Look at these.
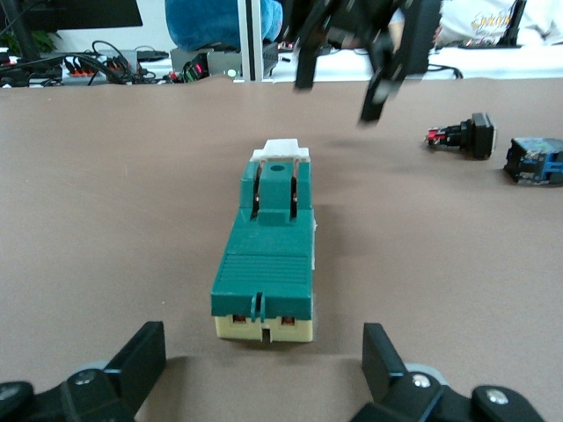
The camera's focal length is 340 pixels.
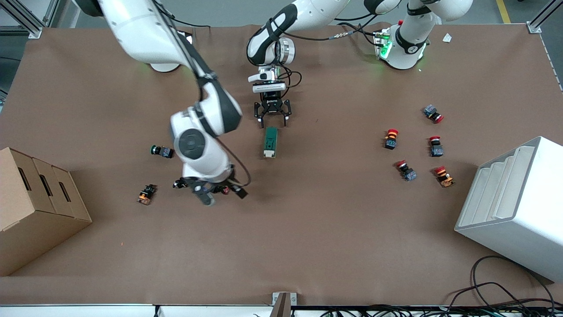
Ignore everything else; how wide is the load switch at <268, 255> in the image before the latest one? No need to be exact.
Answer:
roughly 4 cm
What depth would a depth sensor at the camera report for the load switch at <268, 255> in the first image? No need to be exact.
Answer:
roughly 16 cm
